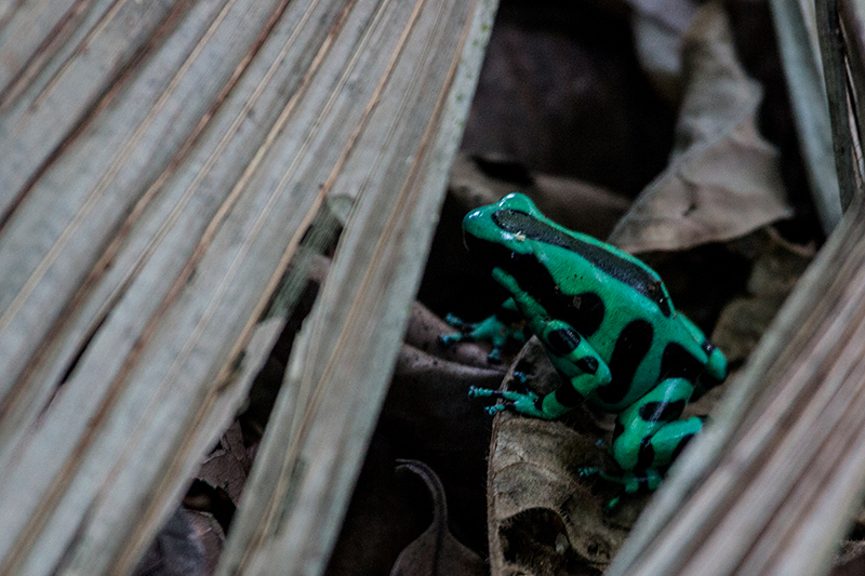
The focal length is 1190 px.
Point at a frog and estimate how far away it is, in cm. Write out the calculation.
Location: (594, 336)
Endpoints: (486, 206), (684, 444)
Size in the image = sqrt((684 - 486)**2 + (444 - 206)**2) = 310 px
Actual size ~ 3.6 cm
Depth = focal length * actual size / size in the image = 1190 * 3.6 / 310 = 13.8 cm
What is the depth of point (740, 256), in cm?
15.4
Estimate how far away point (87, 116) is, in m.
0.096
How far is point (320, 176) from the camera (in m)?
0.100
